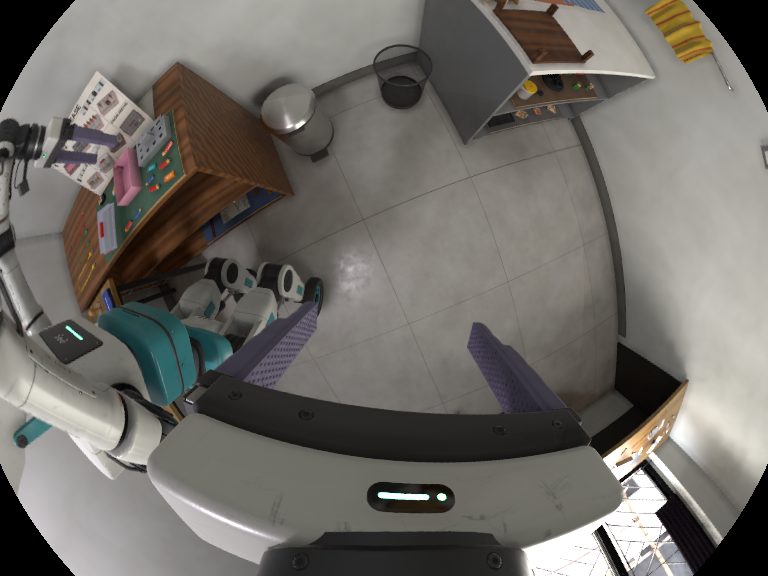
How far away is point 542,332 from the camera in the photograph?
4.426 ft

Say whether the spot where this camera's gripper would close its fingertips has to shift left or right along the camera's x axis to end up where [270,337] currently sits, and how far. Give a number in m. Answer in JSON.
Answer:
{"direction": "left", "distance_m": 0.071}

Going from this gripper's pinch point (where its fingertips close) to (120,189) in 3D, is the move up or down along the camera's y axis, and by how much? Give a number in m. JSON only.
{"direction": "up", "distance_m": 0.352}

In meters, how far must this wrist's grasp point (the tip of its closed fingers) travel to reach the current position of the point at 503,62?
0.843

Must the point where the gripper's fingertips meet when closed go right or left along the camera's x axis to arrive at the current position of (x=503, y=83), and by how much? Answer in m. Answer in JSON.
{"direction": "right", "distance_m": 0.372}

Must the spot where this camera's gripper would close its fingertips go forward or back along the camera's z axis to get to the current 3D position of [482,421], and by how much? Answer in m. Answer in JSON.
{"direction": "back", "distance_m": 0.137}

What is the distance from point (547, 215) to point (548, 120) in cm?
56.6

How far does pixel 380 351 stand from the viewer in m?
1.402

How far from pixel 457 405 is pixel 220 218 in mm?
1821

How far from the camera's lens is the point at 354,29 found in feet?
2.170

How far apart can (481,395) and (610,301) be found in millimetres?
1146

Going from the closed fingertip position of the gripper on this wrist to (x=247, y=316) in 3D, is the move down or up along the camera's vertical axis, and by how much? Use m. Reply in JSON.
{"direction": "down", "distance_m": 0.056}

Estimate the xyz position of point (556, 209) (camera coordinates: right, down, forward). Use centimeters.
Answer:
(99.2, -45.1, 118.3)

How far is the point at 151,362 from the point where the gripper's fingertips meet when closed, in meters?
0.479

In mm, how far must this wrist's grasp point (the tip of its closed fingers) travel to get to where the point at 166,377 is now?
485

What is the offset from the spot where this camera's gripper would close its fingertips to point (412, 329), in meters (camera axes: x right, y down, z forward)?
(0.146, 0.194, 1.160)

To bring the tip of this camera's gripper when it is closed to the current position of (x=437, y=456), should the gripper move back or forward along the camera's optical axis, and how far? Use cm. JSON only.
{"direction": "back", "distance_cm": 15.1}

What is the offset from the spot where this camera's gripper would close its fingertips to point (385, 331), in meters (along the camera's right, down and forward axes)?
(0.000, 0.205, 1.168)

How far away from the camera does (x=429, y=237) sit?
4.113 ft

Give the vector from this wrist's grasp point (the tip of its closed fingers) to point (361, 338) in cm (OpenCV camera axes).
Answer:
(-13.3, 24.8, 118.2)
